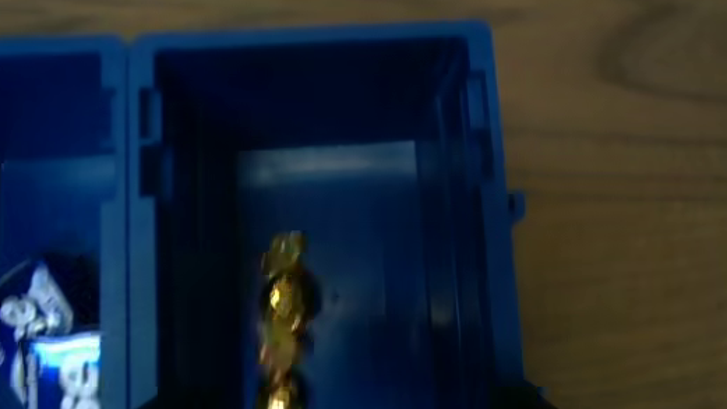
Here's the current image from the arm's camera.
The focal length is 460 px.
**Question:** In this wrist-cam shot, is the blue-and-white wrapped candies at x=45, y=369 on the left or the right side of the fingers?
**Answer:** Left.

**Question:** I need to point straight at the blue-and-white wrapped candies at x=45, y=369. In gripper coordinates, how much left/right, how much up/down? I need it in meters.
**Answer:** Left: 0.105m and down: 0.036m.

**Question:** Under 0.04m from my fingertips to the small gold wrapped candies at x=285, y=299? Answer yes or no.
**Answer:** No.

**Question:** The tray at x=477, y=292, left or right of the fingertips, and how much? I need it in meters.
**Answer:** Right: 0.032m.

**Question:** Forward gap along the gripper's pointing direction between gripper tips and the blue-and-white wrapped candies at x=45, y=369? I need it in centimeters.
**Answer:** 3.8cm.

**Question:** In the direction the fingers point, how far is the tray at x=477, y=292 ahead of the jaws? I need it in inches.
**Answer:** 1.2in.

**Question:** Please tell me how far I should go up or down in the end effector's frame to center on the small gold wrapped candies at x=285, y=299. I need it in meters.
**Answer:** Down: 0.032m.

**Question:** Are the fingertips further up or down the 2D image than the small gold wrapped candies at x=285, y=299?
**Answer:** Down.

